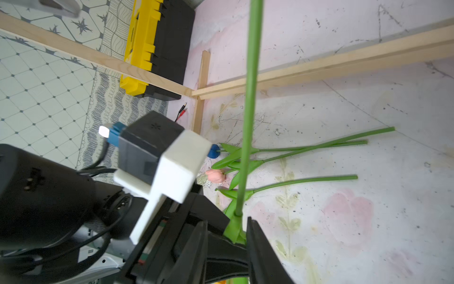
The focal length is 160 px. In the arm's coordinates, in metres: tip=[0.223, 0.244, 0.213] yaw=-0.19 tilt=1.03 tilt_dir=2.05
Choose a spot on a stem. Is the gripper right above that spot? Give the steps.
Stem: at (388, 129)
Spot straight below the gripper: (325, 205)
Gap right in the image ≈ 0.082 m
Gap up in the image ≈ 0.087 m
Image right, in the arm's axes = (cos(yaw), sin(yaw)) = (cos(-0.19), sin(-0.19)) = (0.982, -0.189)
Image up, in the arm's axes = (-sin(yaw), cos(yaw)) = (0.189, 0.982)
Move = gap right · image right + gap up · image up = 0.082 · (0.982, -0.189) + 0.087 · (0.189, 0.982) = (0.097, 0.070) m
Goal = tip + move = (0.223, 0.244) + (0.097, 0.070) = (0.320, 0.314) m
Distance to move = √(0.097² + 0.070²) = 0.120 m
Lined up (within 0.02 m)? 0.120 ≥ 0.02, so no
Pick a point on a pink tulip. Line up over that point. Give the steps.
Pink tulip: at (215, 175)
Spot straight below the gripper: (325, 205)
Gap right in the image ≈ -0.207 m
Gap up in the image ≈ 0.048 m
Image right, in the arm's axes = (cos(yaw), sin(yaw)) = (cos(-0.19), sin(-0.19)) = (0.982, -0.189)
Image up, in the arm's axes = (-sin(yaw), cos(yaw)) = (0.189, 0.982)
Move = gap right · image right + gap up · image up = -0.207 · (0.982, -0.189) + 0.048 · (0.189, 0.982) = (-0.194, 0.086) m
Goal = tip + move = (0.223, 0.244) + (-0.194, 0.086) = (0.029, 0.330) m
Distance to move = √((-0.194)² + 0.086²) = 0.212 m
Already lined up (within 0.02 m)? 0.212 ≥ 0.02, so no
